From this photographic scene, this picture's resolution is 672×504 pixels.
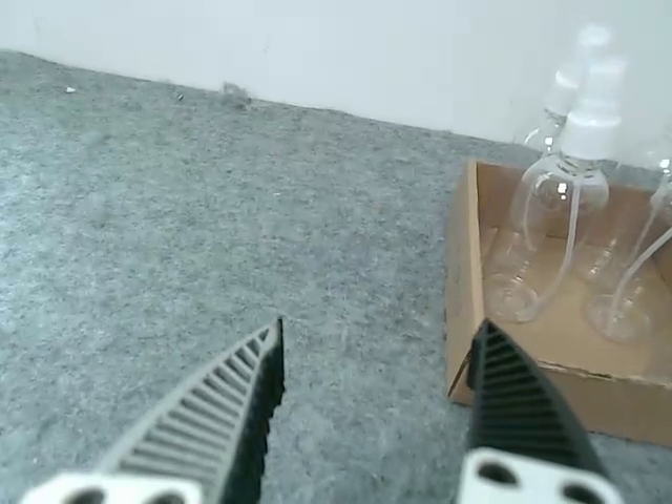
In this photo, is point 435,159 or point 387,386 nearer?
point 387,386

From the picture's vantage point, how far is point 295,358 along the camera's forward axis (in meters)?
0.280

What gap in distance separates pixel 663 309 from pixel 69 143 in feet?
1.626

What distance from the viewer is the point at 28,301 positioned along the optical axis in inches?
11.72

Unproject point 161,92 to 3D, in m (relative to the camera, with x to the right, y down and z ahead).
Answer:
(-0.184, -0.173, 0.509)

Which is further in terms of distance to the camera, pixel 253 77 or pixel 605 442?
pixel 253 77

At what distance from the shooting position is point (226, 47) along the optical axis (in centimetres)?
52.7

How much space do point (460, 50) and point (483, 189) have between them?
0.191 m

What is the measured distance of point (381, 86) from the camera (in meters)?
0.524

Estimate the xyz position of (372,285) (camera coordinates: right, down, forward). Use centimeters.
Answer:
(2.7, 2.2, 33.0)

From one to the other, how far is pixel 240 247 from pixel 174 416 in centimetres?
25.9

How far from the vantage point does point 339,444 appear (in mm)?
245

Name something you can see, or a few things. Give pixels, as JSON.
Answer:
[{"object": "box", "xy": [462, 305]}]

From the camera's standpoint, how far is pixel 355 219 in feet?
1.247

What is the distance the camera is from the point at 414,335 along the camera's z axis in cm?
30.1

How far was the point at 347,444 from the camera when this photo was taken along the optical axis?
0.246 meters

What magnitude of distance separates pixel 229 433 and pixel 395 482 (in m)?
0.173
